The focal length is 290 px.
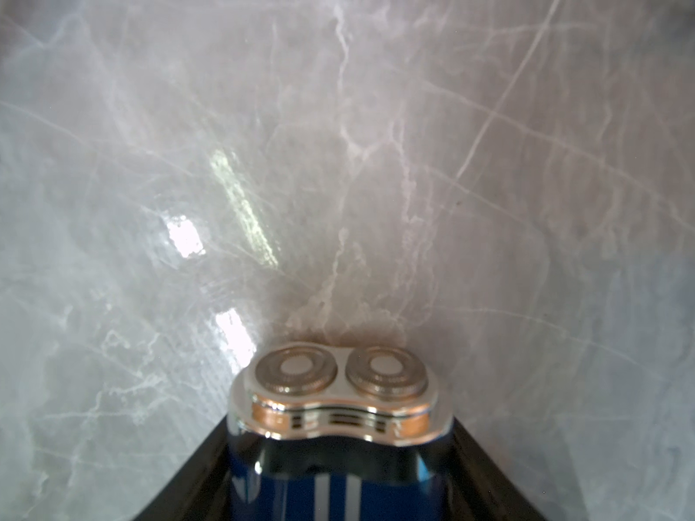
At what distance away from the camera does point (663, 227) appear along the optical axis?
8.9 cm

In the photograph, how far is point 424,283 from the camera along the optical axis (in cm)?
9.1

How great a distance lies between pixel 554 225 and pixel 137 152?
0.125m

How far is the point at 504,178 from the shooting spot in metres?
0.086

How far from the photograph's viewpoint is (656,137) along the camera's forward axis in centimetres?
8.4

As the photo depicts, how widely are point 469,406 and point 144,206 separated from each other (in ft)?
0.389

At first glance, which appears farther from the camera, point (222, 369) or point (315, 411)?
point (222, 369)

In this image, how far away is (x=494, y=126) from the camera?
83mm

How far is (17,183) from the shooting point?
3.35 inches

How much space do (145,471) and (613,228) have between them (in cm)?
17.0

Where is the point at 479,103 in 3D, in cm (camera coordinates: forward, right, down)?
(8.2, 3.7, -4.1)

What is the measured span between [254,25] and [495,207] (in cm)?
8.3

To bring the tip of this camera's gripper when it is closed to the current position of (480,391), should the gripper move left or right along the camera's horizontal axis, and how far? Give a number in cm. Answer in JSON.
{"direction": "right", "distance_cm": 4.6}

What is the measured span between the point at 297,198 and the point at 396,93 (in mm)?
39

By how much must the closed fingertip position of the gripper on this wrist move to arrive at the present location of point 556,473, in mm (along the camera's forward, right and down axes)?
(6, 74, 19)

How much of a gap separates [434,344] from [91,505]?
0.134 meters

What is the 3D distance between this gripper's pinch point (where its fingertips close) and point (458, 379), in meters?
0.041

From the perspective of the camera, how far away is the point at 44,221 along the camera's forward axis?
0.285 ft

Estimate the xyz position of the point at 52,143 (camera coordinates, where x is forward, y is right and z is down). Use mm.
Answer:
(83, -87, -32)

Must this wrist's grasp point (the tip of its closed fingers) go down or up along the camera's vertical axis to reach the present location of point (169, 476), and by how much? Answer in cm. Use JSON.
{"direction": "down", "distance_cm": 2.2}

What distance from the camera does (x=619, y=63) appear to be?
8.1 centimetres

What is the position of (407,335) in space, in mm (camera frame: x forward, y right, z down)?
(94, 19, 22)

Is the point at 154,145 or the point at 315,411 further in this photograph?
the point at 154,145

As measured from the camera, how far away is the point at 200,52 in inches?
3.13
